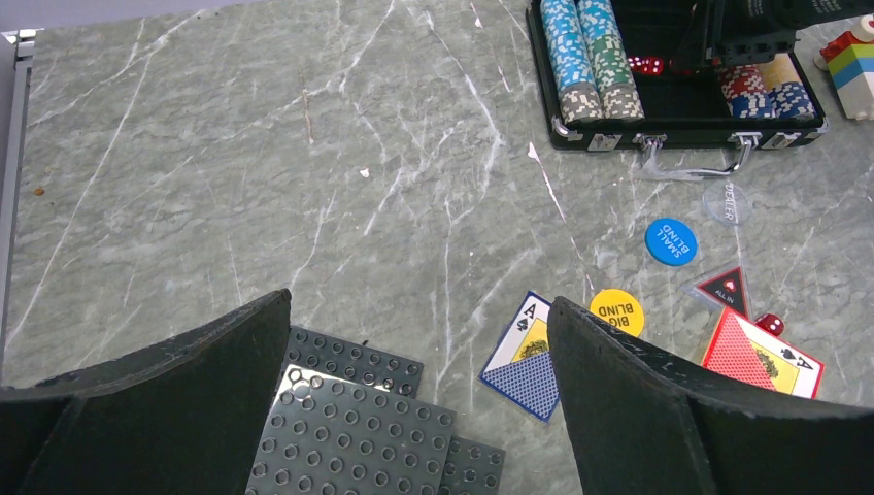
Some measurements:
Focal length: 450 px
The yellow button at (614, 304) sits 309 mm from the gripper's fingertips.
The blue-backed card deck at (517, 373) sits 238 mm from the gripper's fingertips.
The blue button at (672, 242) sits 373 mm from the gripper's fingertips.
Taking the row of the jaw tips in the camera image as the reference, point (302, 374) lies below it.
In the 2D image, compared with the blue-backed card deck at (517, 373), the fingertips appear higher.
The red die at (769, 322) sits 395 mm from the gripper's fingertips.
